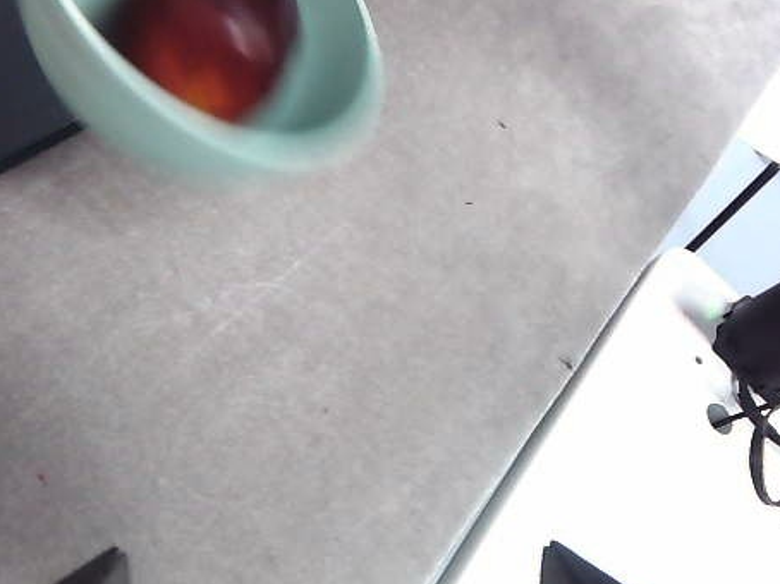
**Lateral offset direction of the bowl seen at (x=207, y=69) relative to the TCP: left or right? Return JSON.**
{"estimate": "left"}

**Along the approach axis only, how far from the fingertips to the bowl seen at (x=207, y=69), in millimetres? Return JSON.**
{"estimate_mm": 219}

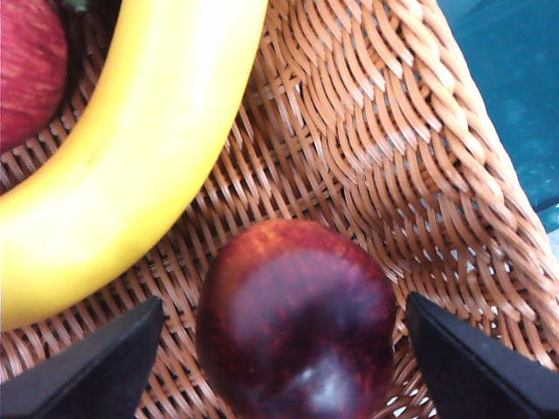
**Lateral offset direction of the yellow banana seen at (x=130, y=147) relative to the TCP: left or right? Return JSON.**
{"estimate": "left"}

**Along the approach axis only, how far from the fingertips to the red apple-like fruit seen at (x=27, y=71), in millimetres? Return JSON.**
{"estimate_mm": 13}

